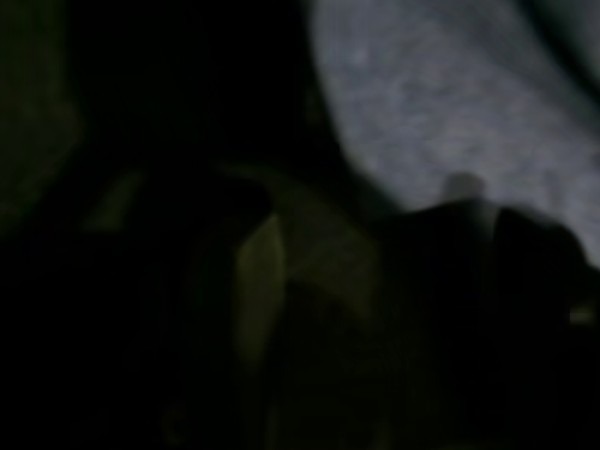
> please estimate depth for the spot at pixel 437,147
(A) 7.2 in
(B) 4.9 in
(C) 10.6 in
B
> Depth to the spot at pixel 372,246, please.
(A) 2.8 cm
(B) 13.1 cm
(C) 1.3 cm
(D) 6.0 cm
B
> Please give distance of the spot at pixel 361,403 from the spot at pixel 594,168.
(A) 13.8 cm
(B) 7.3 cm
B
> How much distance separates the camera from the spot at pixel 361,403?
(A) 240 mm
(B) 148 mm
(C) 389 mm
B
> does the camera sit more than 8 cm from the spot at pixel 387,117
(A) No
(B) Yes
B
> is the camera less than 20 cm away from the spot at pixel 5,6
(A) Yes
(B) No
A
